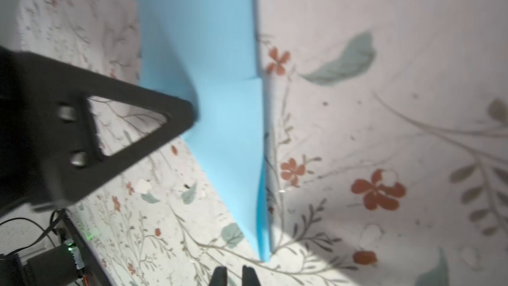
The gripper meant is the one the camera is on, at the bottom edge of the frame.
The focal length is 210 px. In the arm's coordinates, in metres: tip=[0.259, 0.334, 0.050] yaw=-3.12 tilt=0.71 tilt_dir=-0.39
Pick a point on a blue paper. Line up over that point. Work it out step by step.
Blue paper: pixel (198, 64)
Going straight down, the gripper lands at: (267, 245)
Gap right in the picture ≈ -0.049 m
Gap up in the picture ≈ 0.097 m
Picture right, in the arm's axes = (cos(yaw), sin(yaw)) = (cos(-3.12), sin(-3.12)) = (-1.000, -0.022)
Picture up, in the arm's axes = (-sin(yaw), cos(yaw)) = (0.022, -1.000)
Move = gap right × picture right + gap up × picture up = -0.049 × (-1.000, -0.022) + 0.097 × (0.022, -1.000) = (0.051, -0.096) m
Goal = tip + move = (0.259, 0.334) + (0.051, -0.096) = (0.310, 0.238) m
Length of the move = √(0.051² + (-0.096)²) = 0.109 m
Lined up already (within 0.02 m)? 0.109 ≥ 0.02, so no
